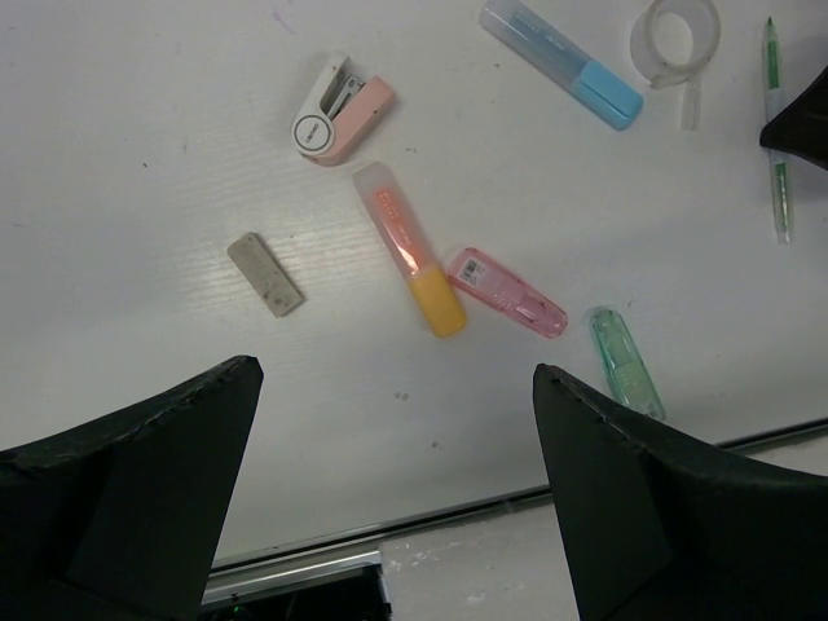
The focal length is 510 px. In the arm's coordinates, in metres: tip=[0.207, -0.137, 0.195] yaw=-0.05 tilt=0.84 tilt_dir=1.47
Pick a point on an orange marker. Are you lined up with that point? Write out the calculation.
Orange marker: at (381, 193)
Spot straight below the gripper: (387, 328)
Error right in the image ≈ -0.005 m
Error up in the image ≈ 0.085 m
Image right, in the arm's axes = (cos(yaw), sin(yaw)) = (cos(-0.05), sin(-0.05)) = (0.999, -0.050)
Image up, in the arm's axes = (-sin(yaw), cos(yaw)) = (0.050, 0.999)
Move = error right × image right + error up × image up = -0.005 × (0.999, -0.050) + 0.085 × (0.050, 0.999) = (-0.001, 0.085) m
New position = tip + move = (0.207, -0.137) + (-0.001, 0.085) = (0.206, -0.052) m
Distance to move = √((-0.001)² + 0.085²) = 0.085 m
Lined up (within 0.02 m)? 0.085 ≥ 0.02, so no
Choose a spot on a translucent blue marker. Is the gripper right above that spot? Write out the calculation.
Translucent blue marker: at (564, 64)
Spot straight below the gripper: (387, 328)
Error right in the image ≈ 0.108 m
Error up in the image ≈ 0.167 m
Image right, in the arm's axes = (cos(yaw), sin(yaw)) = (cos(-0.05), sin(-0.05)) = (0.999, -0.050)
Image up, in the arm's axes = (-sin(yaw), cos(yaw)) = (0.050, 0.999)
Move = error right × image right + error up × image up = 0.108 × (0.999, -0.050) + 0.167 × (0.050, 0.999) = (0.116, 0.161) m
New position = tip + move = (0.207, -0.137) + (0.116, 0.161) = (0.323, 0.024) m
Distance to move = √(0.116² + 0.161²) = 0.198 m
Lined up (within 0.02 m)? 0.198 ≥ 0.02, so no
